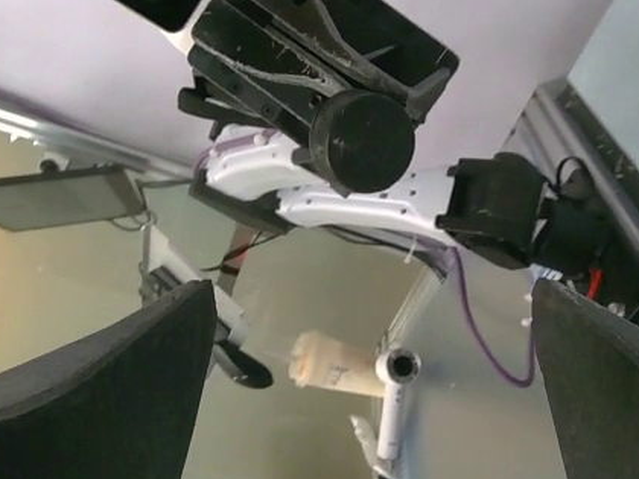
In this image, the depth of pixel (638,307) is roughly 445 mm.
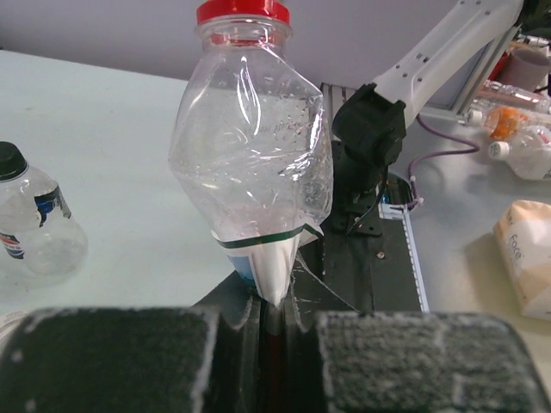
In this image, the depth of pixel (519,286) is roughly 406 mm.
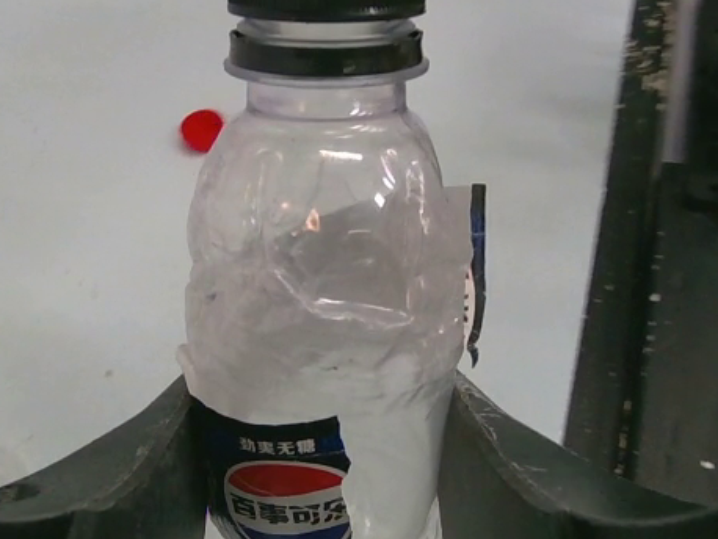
In this image, the depth of pixel (3,118) is roughly 479 mm.
